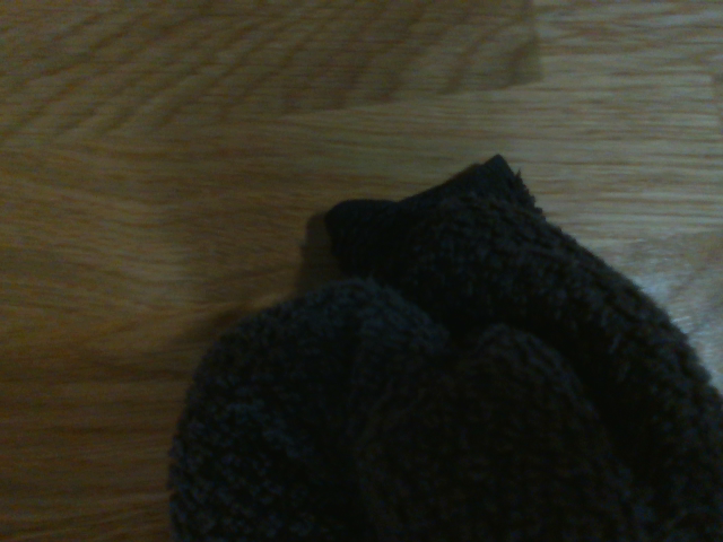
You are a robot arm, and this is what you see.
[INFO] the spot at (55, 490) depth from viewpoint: 18.1 centimeters
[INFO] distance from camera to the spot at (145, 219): 19.2 centimeters
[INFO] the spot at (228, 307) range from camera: 18.9 centimeters
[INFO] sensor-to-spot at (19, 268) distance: 18.9 centimeters
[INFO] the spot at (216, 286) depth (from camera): 19.0 centimeters
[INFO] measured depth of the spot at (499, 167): 18.8 centimeters
